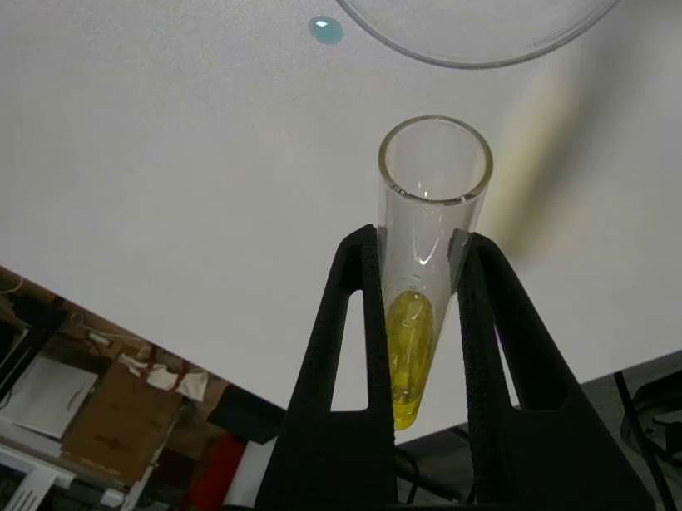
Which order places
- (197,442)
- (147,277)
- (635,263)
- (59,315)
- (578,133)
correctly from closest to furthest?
(578,133)
(635,263)
(147,277)
(59,315)
(197,442)

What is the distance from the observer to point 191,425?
9.711 feet

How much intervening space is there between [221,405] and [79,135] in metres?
2.077

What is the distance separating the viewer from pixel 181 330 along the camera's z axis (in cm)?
42.8

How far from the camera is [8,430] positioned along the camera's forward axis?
2356mm

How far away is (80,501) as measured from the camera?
2.677 meters

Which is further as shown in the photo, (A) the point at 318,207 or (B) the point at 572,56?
(A) the point at 318,207

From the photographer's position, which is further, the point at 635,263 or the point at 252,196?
the point at 252,196

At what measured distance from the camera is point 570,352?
30.5cm

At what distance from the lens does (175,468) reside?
3.369m

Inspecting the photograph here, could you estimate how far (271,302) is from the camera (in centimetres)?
35.8

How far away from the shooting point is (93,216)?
345 millimetres

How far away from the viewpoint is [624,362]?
11.75 inches

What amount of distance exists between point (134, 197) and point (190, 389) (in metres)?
2.171

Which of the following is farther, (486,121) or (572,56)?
(486,121)

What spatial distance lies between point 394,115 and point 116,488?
259.4 cm

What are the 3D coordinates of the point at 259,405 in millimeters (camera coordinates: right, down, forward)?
(-337, 624, 2248)

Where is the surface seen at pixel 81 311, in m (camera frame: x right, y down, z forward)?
(-1.080, 0.234, 2.305)

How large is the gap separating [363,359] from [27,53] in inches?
10.38

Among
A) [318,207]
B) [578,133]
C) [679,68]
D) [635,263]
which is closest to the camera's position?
[679,68]

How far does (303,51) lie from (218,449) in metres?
2.952

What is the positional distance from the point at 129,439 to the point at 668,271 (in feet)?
7.771

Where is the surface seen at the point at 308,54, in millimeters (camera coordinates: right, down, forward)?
(-13, -80, 216)
